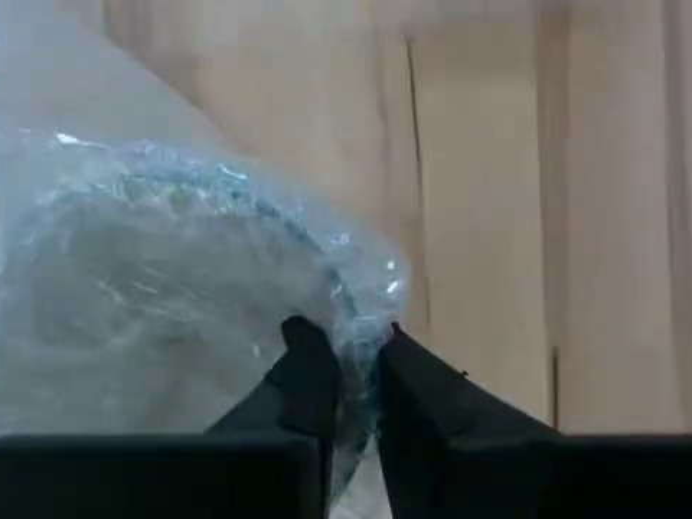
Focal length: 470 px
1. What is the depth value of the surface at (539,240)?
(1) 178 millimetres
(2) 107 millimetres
1
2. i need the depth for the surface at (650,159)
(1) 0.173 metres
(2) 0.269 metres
1
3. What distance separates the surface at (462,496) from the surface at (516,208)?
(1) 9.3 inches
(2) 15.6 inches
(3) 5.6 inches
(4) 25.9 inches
3
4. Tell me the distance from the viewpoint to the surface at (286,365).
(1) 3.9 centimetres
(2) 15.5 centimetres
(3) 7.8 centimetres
3
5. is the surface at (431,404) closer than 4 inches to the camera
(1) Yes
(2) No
1
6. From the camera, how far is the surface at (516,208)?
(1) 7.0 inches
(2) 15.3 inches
1
